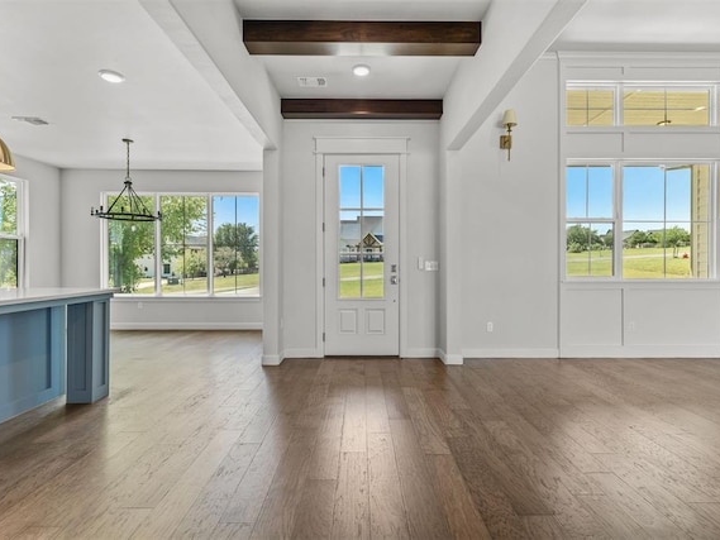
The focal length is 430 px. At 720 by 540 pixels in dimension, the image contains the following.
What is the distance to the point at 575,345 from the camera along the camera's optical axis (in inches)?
201

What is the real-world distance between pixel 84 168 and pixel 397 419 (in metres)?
7.55

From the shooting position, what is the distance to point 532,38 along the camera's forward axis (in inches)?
98.1

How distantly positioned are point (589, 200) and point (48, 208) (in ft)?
27.8

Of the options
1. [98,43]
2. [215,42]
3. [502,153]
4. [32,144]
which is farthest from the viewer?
[32,144]

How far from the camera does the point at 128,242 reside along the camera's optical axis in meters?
7.95

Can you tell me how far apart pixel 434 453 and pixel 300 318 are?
2.99 meters

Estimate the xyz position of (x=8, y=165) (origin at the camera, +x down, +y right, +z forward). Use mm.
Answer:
(-780, -2612, 3230)

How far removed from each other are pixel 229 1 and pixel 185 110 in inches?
88.1

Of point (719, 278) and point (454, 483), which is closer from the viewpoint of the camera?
point (454, 483)

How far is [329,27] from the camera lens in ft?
11.2

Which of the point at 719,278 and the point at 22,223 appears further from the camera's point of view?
the point at 22,223

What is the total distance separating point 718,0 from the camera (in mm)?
3995

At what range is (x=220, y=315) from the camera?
7.91 meters

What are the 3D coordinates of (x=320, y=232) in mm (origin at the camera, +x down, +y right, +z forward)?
(-458, -474, 5247)

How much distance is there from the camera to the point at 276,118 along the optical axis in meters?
4.81

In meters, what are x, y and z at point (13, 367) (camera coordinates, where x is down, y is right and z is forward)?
(0.71, -2.54, 3.19)

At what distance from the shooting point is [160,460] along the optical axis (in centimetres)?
248

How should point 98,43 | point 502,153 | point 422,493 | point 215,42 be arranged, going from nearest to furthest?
point 422,493, point 215,42, point 98,43, point 502,153

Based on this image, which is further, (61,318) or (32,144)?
(32,144)

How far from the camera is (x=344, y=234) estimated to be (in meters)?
5.31

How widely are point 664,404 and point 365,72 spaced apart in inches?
152

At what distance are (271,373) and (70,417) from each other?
1.78 metres
